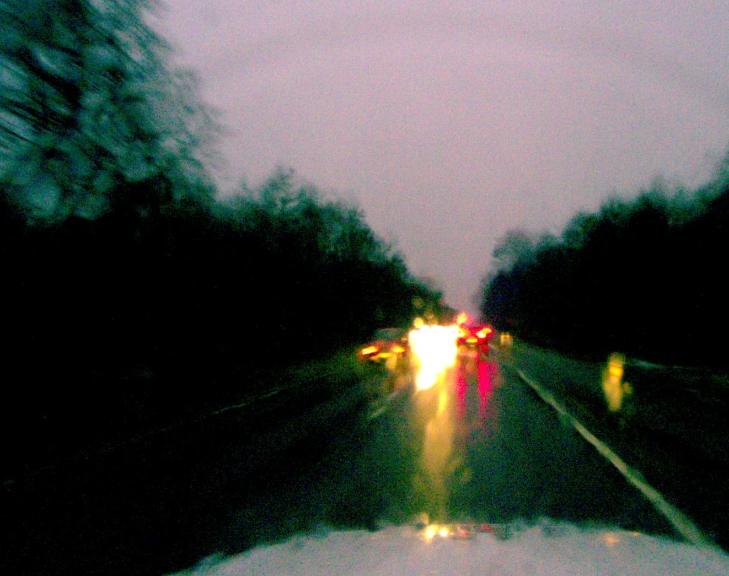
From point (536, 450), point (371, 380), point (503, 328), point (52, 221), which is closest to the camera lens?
point (536, 450)

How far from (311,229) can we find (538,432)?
41.9m

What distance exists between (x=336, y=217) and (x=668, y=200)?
31283 millimetres

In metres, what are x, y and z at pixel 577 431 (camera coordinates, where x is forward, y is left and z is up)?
(7.18, -3.02, -2.03)

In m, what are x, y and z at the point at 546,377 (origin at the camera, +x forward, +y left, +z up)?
(15.03, -5.32, -2.59)

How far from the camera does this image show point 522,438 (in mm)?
6925

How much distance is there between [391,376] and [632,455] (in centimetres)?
1648

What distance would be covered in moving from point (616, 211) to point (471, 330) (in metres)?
12.1

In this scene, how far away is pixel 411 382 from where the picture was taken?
22.3m

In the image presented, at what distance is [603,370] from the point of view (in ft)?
29.0

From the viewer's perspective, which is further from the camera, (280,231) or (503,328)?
(280,231)

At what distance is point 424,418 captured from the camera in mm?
8795

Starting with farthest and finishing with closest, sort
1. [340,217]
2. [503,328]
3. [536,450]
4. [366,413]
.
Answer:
[340,217], [503,328], [366,413], [536,450]

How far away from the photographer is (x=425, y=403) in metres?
10.4

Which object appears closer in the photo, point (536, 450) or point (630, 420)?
point (536, 450)

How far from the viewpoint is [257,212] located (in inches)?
1731

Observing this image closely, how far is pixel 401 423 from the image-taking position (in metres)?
8.24

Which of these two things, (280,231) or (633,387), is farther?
(280,231)

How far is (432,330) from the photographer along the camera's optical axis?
51930 mm

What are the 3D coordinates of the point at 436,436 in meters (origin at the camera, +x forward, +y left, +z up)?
(7.36, -0.99, -2.07)

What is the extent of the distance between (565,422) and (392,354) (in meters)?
14.4

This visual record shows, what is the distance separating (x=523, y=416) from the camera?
336 inches

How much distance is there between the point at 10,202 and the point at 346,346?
102 ft
